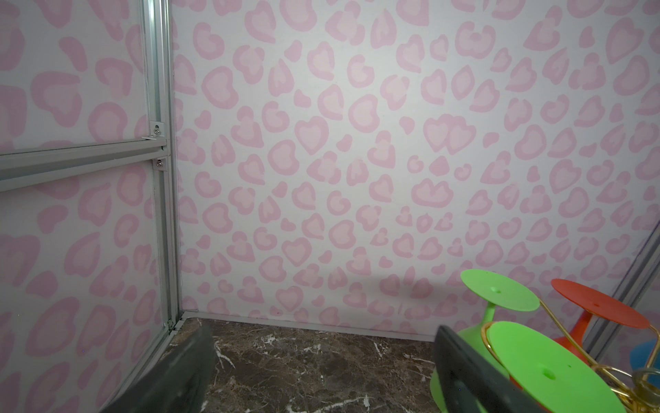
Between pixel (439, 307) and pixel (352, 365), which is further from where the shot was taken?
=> Pixel (439, 307).
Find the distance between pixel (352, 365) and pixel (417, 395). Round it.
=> 6 inches.
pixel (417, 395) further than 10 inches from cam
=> Yes.
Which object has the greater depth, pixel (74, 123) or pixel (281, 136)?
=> Pixel (281, 136).
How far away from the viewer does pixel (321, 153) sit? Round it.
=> 20 inches.
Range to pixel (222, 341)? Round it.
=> 21 inches.
